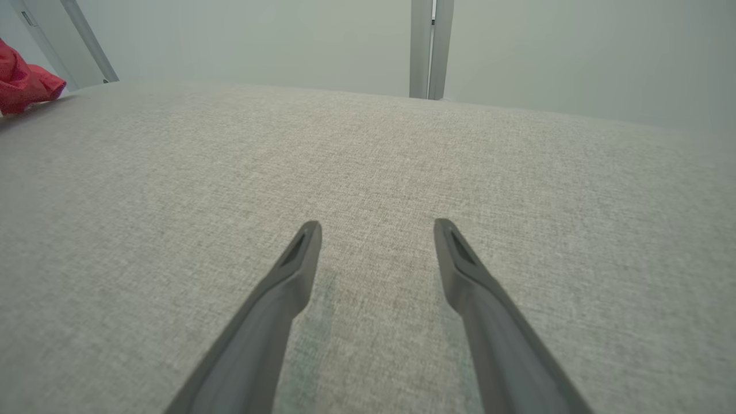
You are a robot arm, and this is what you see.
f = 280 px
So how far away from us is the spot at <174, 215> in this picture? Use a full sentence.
The spot at <174, 215> sits 15.5 centimetres from the camera.
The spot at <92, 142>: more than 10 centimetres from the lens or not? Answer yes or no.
Yes
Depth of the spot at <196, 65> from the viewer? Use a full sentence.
The estimated depth of the spot at <196, 65> from the camera is 74.5 centimetres.
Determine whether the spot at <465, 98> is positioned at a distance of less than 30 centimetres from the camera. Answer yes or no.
No
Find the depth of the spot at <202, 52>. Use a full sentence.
The spot at <202, 52> has a depth from the camera of 71.2 centimetres.
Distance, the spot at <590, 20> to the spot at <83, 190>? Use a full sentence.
The vector from the spot at <590, 20> to the spot at <83, 190> has a length of 65.7 centimetres.
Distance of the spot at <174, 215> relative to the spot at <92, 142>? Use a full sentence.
The spot at <92, 142> and the spot at <174, 215> are 16.5 centimetres apart.
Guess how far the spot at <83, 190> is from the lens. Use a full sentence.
The camera is separated from the spot at <83, 190> by 18.2 centimetres.
